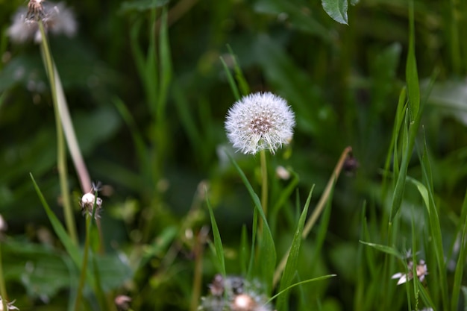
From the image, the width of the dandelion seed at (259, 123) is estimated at 4 cm.
